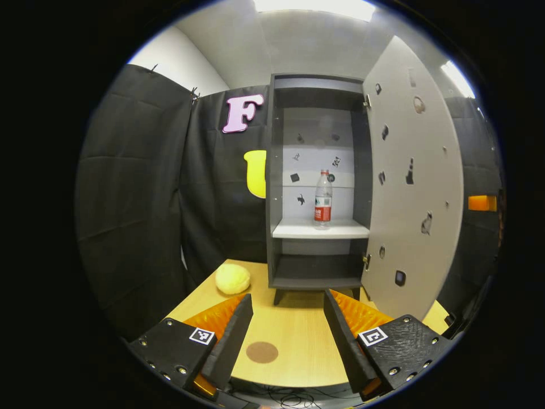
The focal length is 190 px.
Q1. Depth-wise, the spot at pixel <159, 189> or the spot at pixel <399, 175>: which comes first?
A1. the spot at pixel <399, 175>

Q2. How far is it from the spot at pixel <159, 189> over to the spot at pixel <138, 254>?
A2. 49.3 cm

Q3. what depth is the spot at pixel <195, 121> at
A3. 110.1 cm

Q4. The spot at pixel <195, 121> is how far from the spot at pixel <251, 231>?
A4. 96.8 cm

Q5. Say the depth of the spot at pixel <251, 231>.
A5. 106.7 cm

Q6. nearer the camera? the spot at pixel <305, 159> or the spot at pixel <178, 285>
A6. the spot at pixel <305, 159>

